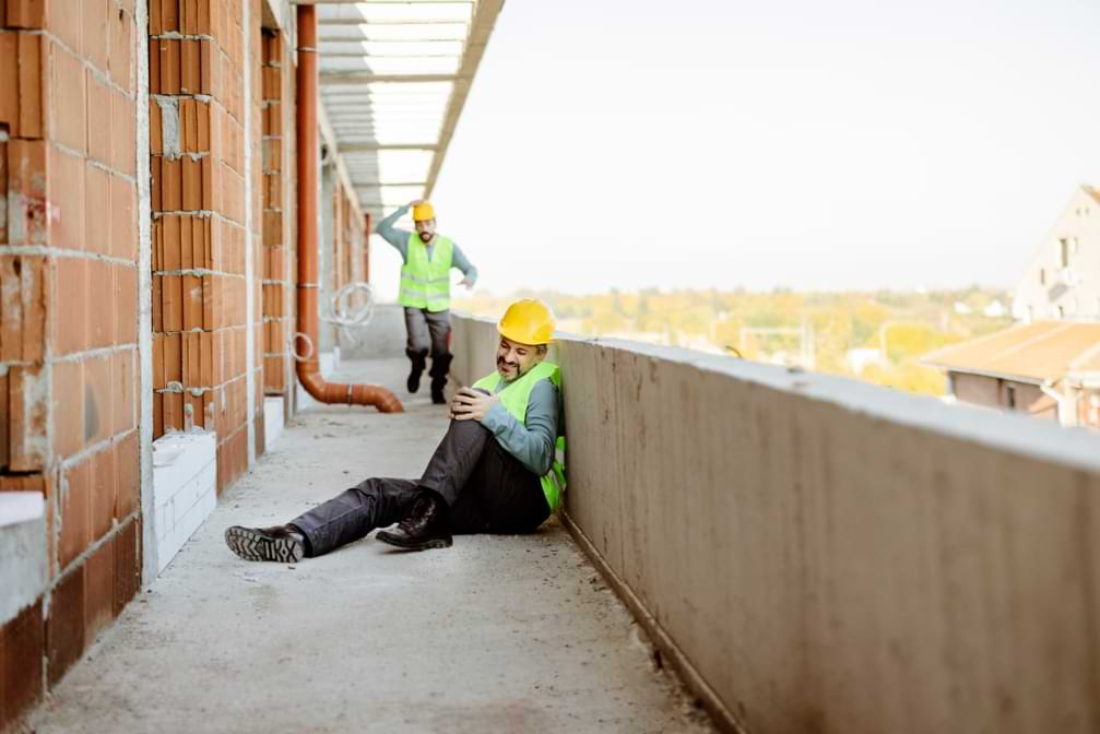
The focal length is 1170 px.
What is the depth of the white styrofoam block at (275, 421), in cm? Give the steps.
Edges: (272, 396), (273, 451)
True size ≈ 40.4 cm
Size in the image = √((273 − 272)² + (451 − 396)²) = 55 px
Depth = focal length × true size ÷ size in the image = 1170 × 40.4 ÷ 55 = 859.4 cm
